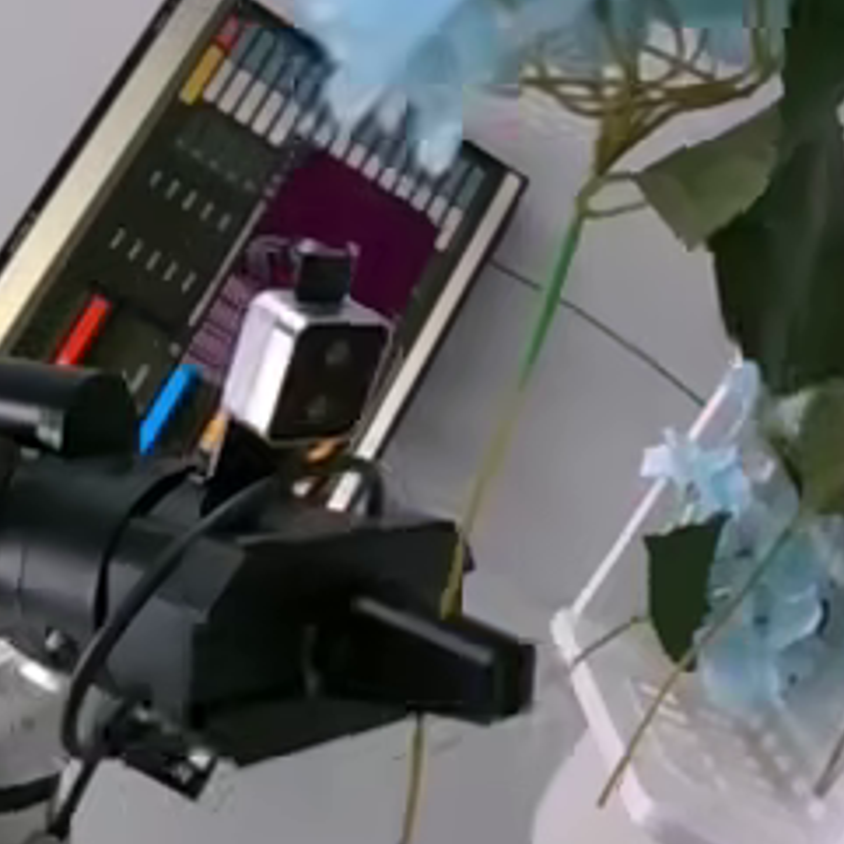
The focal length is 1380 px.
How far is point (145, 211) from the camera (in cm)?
205.0
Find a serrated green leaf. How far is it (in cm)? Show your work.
Pixel: (681, 572)
Opposite edges: (663, 647), (687, 527)
Span in the image = √((687 - 663)² + (647 - 527)²) = 122 px
Physical span ≈ 6.7 cm
Depth = focal length · physical span / span in the image = 1380 · 6.7 / 122 = 75.8 cm
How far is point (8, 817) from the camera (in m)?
0.548
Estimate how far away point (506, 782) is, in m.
2.706
